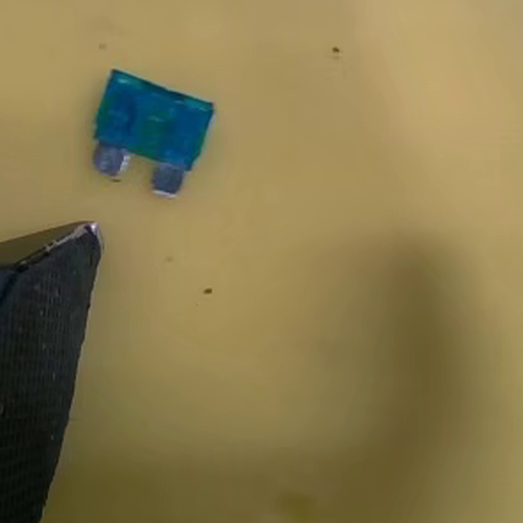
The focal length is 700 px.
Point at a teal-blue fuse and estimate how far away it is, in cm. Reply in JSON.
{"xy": [152, 122], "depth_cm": 11.2}
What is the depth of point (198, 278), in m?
0.109
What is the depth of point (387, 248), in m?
0.125
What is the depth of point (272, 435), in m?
0.100
